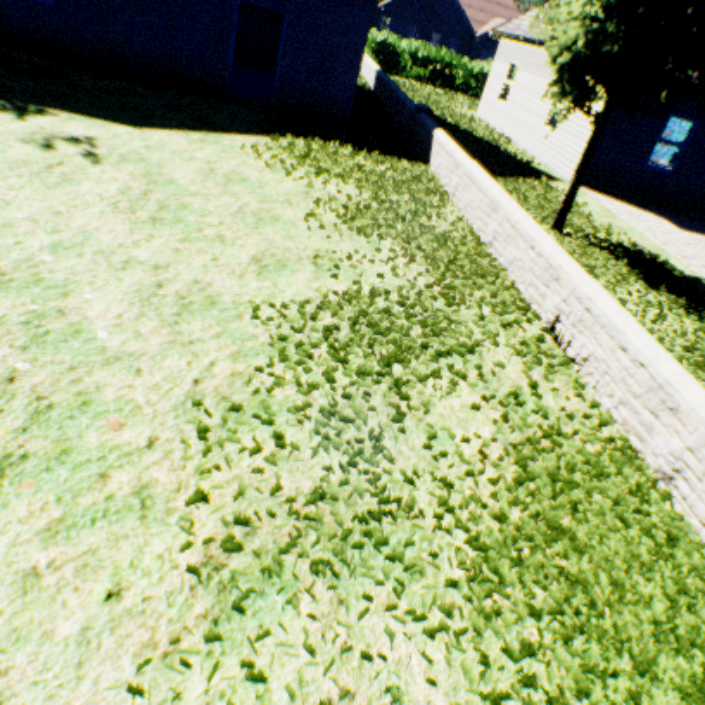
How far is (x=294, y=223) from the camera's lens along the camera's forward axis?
772 centimetres

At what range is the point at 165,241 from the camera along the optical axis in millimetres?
6318

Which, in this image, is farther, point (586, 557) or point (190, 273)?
point (190, 273)

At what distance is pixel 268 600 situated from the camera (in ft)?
10.1

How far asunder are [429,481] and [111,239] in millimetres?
4293

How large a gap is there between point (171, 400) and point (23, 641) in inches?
71.1

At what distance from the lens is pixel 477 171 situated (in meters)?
9.83

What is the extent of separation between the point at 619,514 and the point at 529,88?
19.0m

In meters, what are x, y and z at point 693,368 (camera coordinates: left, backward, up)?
(-4.27, -6.69, -0.20)

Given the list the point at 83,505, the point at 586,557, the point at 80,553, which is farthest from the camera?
the point at 586,557

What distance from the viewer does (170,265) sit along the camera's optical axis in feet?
19.3

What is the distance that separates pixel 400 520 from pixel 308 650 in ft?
3.50

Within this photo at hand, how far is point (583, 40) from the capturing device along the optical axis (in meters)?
8.90

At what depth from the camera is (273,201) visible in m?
8.28

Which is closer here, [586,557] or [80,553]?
[80,553]

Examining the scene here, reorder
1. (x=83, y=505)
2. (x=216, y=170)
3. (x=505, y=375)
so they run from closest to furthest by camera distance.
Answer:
(x=83, y=505), (x=505, y=375), (x=216, y=170)

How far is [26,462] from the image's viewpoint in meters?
3.47

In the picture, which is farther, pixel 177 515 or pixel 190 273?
pixel 190 273

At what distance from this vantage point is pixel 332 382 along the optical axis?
4.82 meters

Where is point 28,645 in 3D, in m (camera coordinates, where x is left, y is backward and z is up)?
(1.45, -2.67, -1.31)

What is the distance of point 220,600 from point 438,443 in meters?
2.09

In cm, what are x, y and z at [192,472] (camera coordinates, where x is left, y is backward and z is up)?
(102, -369, -76)

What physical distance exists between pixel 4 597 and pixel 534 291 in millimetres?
6272
